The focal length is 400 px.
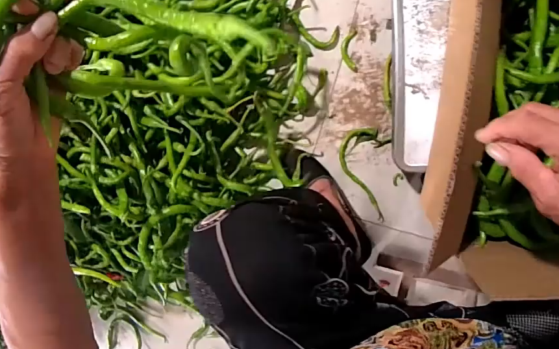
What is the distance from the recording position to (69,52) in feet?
0.757

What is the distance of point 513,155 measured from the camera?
0.254 meters

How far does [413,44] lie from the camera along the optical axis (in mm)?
562

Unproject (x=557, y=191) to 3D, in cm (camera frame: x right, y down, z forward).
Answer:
(19.1, 2.2, 22.8)

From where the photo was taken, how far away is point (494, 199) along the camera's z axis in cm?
39.2

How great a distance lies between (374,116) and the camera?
0.681m

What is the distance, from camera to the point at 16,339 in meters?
0.258

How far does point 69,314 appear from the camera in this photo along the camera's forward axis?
0.288 m

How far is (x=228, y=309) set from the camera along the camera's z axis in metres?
0.293

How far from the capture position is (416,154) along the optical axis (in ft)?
1.925

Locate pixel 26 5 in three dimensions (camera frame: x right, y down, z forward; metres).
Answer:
(-0.160, -0.099, 0.196)

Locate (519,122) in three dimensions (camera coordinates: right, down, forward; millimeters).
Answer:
(166, -28, 238)
